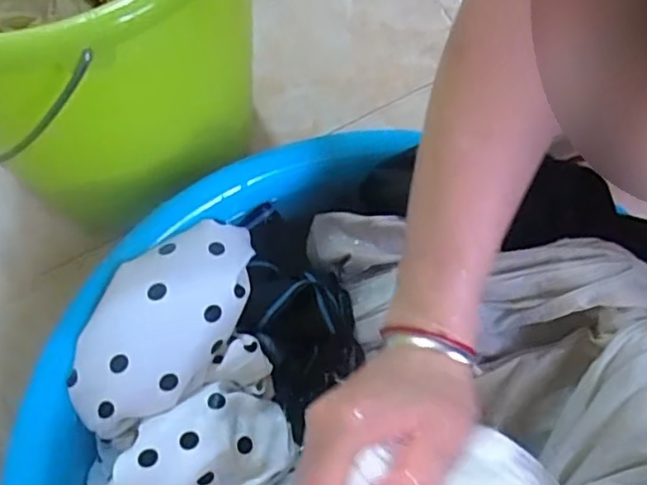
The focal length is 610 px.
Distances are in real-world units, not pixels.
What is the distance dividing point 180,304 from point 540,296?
231mm

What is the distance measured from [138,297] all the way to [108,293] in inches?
0.84

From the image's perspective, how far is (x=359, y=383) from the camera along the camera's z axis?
0.318 metres

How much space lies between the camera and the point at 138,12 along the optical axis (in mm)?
348

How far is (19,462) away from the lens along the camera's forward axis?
398 mm

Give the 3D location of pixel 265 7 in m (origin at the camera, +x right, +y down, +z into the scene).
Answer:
(-0.066, -0.265, 0.729)

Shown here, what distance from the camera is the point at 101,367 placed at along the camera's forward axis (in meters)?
0.383

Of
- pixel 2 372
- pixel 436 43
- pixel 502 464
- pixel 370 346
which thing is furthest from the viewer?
pixel 436 43

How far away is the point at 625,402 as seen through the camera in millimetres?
340

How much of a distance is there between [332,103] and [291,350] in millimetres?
347

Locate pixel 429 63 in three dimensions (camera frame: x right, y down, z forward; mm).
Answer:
(117, -193, 696)

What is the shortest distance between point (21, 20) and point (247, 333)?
0.330 metres

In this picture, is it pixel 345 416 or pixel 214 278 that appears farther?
pixel 214 278

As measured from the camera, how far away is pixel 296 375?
415 millimetres

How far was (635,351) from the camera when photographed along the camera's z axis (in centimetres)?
34.4

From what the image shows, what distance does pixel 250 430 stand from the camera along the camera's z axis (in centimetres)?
39.6

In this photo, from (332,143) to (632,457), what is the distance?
29.0 centimetres

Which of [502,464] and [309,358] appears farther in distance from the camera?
[309,358]

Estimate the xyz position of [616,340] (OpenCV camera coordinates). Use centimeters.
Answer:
(17.2, 5.8, 35.6)

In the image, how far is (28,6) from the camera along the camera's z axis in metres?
0.524

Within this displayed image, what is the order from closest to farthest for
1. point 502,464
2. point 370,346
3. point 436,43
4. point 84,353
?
1. point 502,464
2. point 84,353
3. point 370,346
4. point 436,43

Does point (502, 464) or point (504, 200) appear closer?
point (502, 464)

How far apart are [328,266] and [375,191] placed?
64mm
